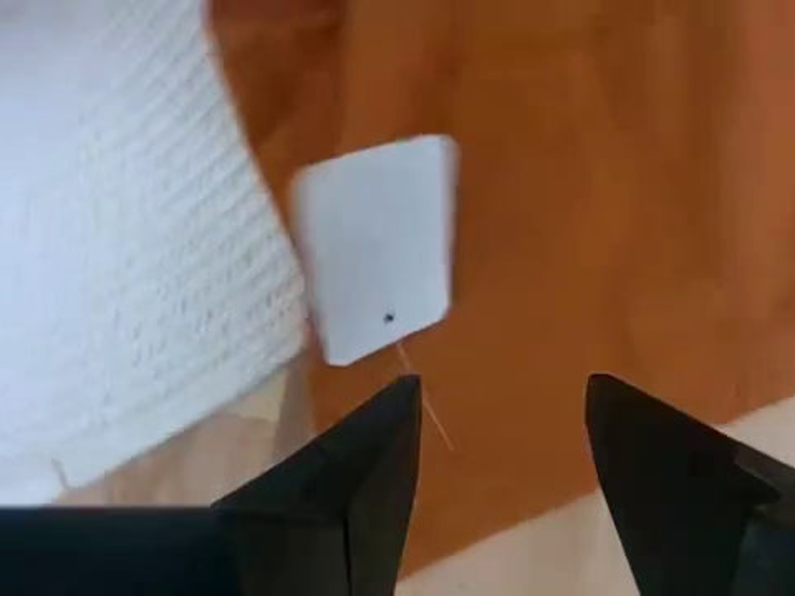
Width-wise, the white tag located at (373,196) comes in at 1.5 inches.
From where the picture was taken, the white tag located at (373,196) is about 5.4 inches away.
